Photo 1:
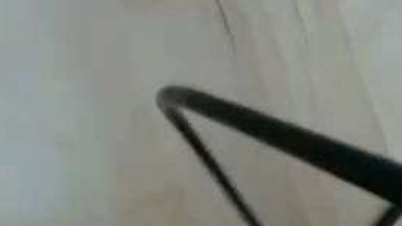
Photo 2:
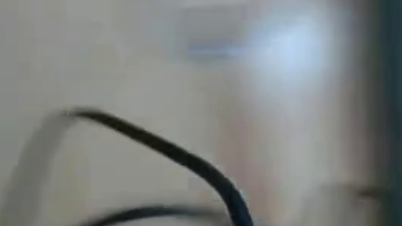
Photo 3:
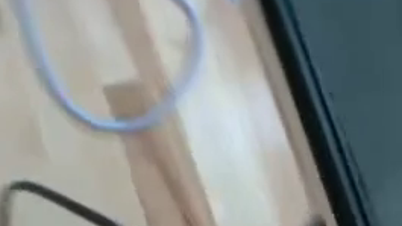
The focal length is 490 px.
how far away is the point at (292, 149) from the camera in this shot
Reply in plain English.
Maybe 376 mm.
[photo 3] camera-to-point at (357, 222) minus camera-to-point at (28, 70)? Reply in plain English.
The gap is 64 mm.
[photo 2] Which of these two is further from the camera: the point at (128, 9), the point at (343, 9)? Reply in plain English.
That would be the point at (343, 9).
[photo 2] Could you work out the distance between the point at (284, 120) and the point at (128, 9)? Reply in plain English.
Approximately 122 mm.
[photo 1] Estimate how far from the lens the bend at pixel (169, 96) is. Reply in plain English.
Its depth is about 209 mm.
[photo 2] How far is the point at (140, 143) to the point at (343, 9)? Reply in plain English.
The distance is about 184 mm.
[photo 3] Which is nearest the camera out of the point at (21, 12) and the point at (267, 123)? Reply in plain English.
Going with the point at (21, 12).
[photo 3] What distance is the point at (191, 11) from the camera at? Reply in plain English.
Around 369 mm.
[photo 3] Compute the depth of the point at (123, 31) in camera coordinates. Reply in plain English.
336 mm.
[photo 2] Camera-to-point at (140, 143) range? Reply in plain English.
Somewhere near 267 mm.
